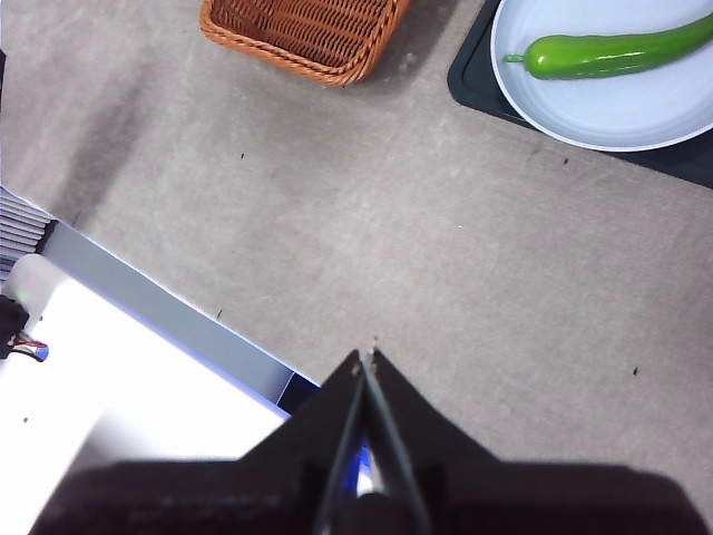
> What's the camera depth reading for the spot at pixel 500,362?
Somewhere near 38.2 cm.
> between the spot at pixel 100,373 and the spot at pixel 389,322 which is further from camera
The spot at pixel 100,373, I'd say.
> Does the spot at pixel 153,147 sit beyond the 41 cm mark from the camera?
Yep
> Distance of the spot at pixel 142,253 from the lens?
That's 51.4 cm.
> Camera distance of the spot at pixel 585,385?
36.0 cm.
